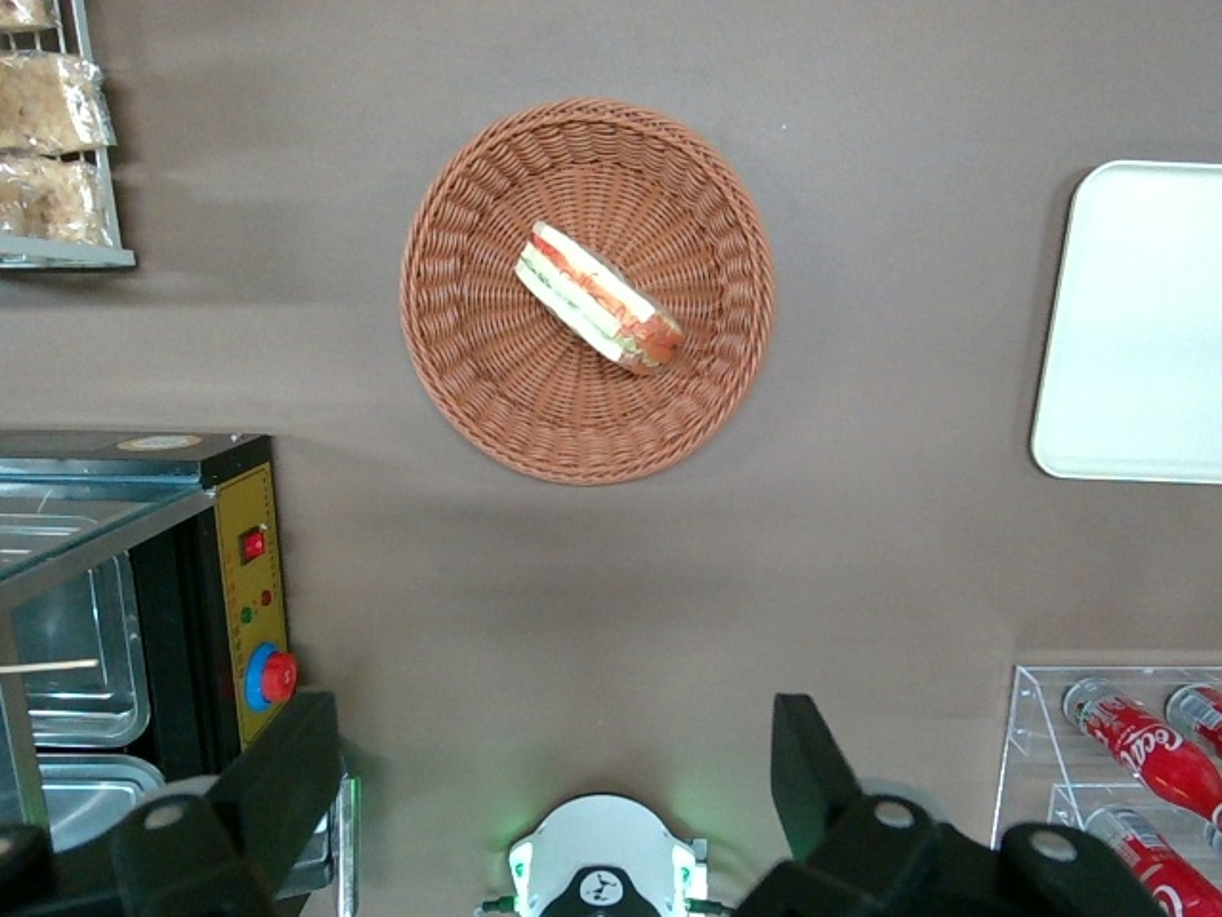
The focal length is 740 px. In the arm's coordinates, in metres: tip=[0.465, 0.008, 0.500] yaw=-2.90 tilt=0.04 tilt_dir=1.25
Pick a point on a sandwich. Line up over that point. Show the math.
Sandwich: pixel (598, 298)
Where the gripper would land: (609, 418)
Error right in the image ≈ -0.005 m
Error up in the image ≈ 0.098 m
Image right, in the arm's axes = (cos(yaw), sin(yaw)) = (cos(-2.90), sin(-2.90)) = (-0.971, -0.239)
Image up, in the arm's axes = (-sin(yaw), cos(yaw)) = (0.239, -0.971)
Move = error right × image right + error up × image up = -0.005 × (-0.971, -0.239) + 0.098 × (0.239, -0.971) = (0.028, -0.094) m
New position = tip + move = (0.465, 0.008) + (0.028, -0.094) = (0.493, -0.086) m
Length of the move = √(0.028² + (-0.094)²) = 0.098 m
Already lined up (within 0.02 m)? 0.098 ≥ 0.02, so no
